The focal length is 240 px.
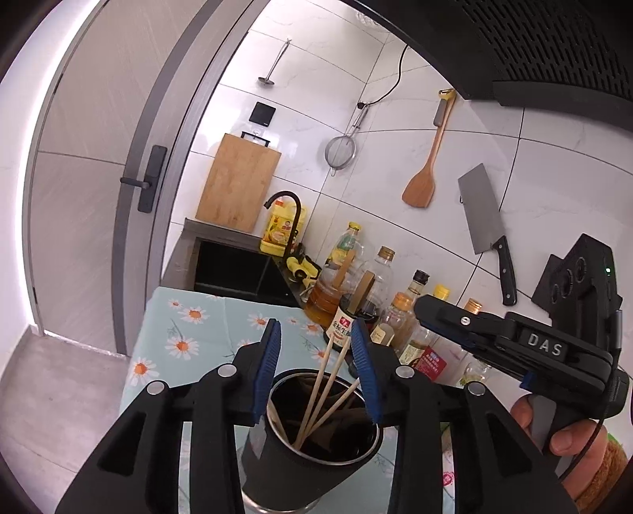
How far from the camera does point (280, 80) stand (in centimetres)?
79.1

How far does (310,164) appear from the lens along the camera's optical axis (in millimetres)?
1006

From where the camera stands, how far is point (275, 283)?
909 mm

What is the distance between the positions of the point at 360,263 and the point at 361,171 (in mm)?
406

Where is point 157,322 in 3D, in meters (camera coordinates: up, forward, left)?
(-0.109, 0.384, 0.306)

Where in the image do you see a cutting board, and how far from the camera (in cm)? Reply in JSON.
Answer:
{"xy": [237, 181], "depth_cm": 90.3}

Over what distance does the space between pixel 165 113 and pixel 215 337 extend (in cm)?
89.1

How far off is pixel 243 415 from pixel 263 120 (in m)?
1.021

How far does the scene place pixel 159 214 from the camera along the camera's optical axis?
854 mm

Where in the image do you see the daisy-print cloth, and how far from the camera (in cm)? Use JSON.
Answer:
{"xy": [186, 335], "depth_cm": 39.3}

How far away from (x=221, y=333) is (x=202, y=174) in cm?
69.9

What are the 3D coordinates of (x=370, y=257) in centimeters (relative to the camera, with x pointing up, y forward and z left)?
(2.1, 69.9, -15.3)

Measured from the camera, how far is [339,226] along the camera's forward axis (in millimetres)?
882

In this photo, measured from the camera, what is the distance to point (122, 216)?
30.83 inches

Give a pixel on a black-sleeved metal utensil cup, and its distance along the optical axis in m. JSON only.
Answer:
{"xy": [312, 465], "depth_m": 0.123}

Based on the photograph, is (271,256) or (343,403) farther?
(271,256)

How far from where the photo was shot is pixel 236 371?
0.261 ft

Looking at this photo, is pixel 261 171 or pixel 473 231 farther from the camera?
pixel 261 171

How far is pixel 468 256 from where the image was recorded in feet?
1.414

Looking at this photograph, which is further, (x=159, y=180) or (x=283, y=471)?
(x=159, y=180)
